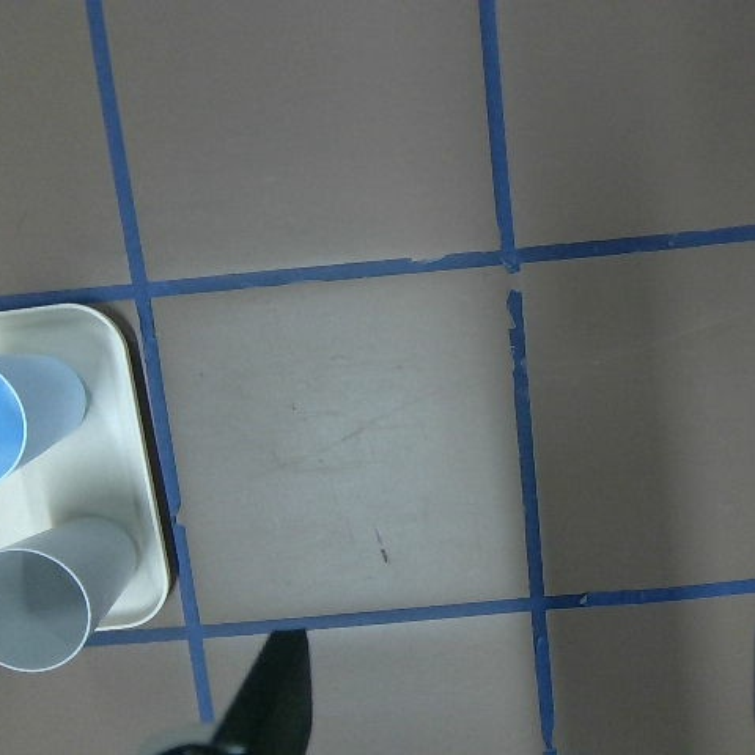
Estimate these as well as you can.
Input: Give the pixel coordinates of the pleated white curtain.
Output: Not visible.
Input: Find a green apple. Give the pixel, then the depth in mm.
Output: Not visible.
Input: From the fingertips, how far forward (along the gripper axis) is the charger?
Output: Charger not found.
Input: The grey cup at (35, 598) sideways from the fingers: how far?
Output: 296 millimetres to the left.
